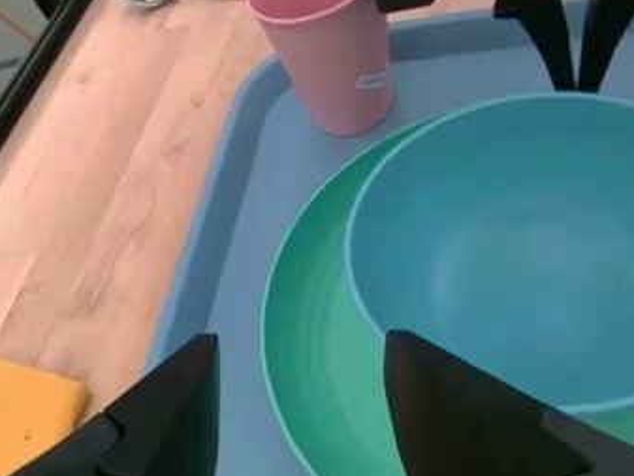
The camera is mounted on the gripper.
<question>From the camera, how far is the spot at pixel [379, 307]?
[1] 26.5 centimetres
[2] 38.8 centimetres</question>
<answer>[1]</answer>
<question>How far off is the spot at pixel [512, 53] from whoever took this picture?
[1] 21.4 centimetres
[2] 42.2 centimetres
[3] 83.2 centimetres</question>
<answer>[2]</answer>
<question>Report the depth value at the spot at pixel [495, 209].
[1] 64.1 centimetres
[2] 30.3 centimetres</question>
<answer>[2]</answer>
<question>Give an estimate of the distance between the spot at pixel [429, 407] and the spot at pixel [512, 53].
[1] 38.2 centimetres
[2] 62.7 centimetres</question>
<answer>[1]</answer>
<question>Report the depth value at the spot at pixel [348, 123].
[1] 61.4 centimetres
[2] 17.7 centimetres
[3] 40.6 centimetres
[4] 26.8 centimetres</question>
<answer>[3]</answer>
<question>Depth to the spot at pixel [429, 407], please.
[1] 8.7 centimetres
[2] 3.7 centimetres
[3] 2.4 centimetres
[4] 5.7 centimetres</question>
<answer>[1]</answer>
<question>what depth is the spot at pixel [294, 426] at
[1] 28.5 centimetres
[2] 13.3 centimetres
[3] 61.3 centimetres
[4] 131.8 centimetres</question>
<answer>[1]</answer>
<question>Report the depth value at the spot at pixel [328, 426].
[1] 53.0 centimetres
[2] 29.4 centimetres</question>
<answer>[2]</answer>
